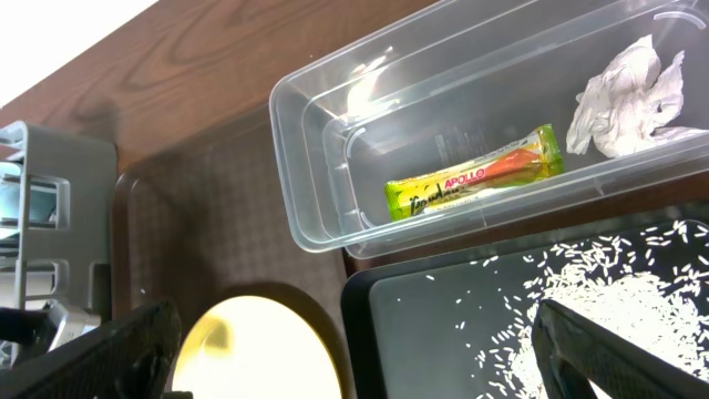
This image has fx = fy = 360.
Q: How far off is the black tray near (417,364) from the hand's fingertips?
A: 227mm
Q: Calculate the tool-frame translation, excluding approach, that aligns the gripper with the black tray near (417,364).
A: right 53mm, then down 173mm
